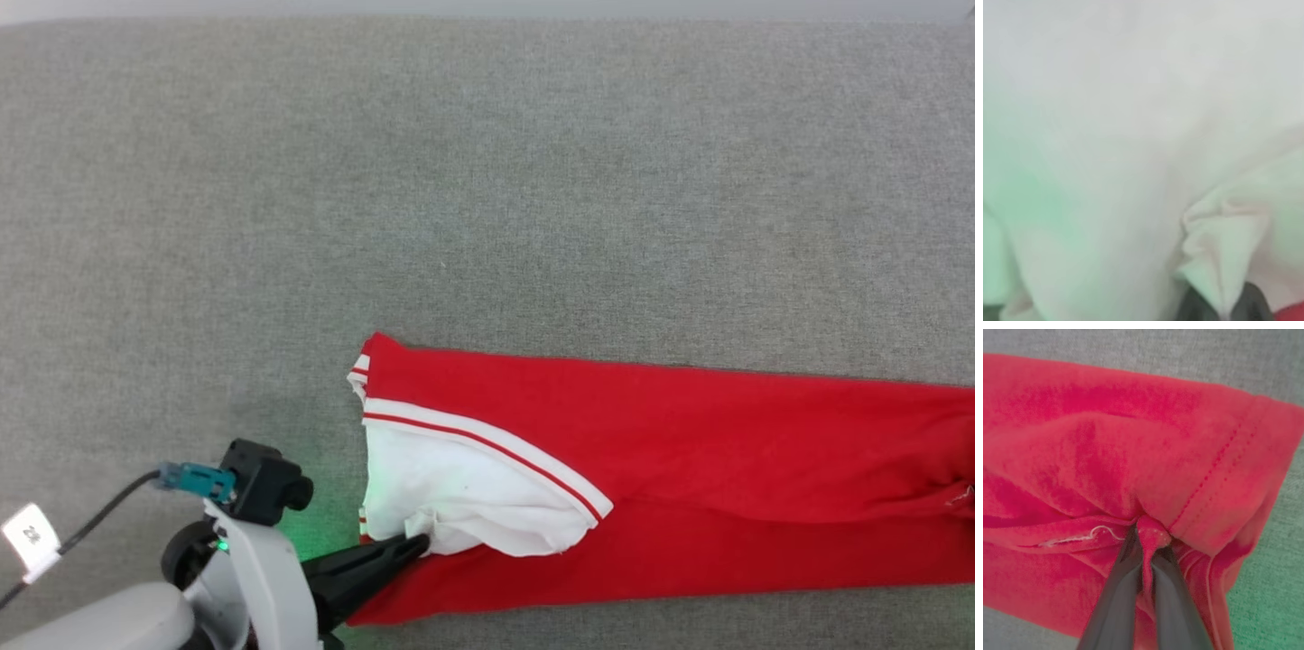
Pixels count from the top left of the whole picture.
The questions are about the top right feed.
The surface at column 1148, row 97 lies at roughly 109 mm from the camera.
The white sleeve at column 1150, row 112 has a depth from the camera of 109 mm.
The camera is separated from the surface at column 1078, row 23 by 104 mm.
